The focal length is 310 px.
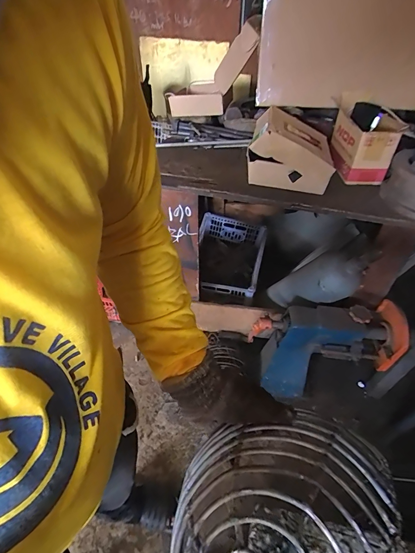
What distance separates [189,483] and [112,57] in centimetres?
38.0

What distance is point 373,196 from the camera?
0.872 metres

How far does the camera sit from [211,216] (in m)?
1.553

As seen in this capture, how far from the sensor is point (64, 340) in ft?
0.689

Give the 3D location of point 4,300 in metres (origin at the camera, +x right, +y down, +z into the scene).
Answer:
(-0.110, 0.013, 0.169)

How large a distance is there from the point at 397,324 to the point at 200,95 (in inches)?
42.83

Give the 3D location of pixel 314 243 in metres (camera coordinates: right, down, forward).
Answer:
(0.522, -0.161, 1.515)

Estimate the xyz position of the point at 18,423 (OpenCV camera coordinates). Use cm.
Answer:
(-11.7, 9.1, 19.3)

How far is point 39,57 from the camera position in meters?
0.153

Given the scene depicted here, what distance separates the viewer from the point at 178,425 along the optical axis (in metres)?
1.168

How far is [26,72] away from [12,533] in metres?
0.269

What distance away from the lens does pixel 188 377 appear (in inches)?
14.16

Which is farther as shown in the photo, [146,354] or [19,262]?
[146,354]

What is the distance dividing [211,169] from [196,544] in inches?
36.96

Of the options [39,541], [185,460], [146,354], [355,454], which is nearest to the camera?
[39,541]

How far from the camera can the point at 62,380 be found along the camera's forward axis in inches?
8.73

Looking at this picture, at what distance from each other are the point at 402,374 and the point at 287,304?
46.8cm

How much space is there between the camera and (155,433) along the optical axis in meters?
1.142

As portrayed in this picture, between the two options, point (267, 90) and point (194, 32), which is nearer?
point (267, 90)

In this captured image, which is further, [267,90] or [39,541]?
[267,90]

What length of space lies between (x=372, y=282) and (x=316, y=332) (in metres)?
0.328

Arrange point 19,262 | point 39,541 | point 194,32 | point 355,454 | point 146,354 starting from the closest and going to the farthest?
point 19,262, point 39,541, point 355,454, point 146,354, point 194,32

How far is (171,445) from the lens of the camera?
1.120m
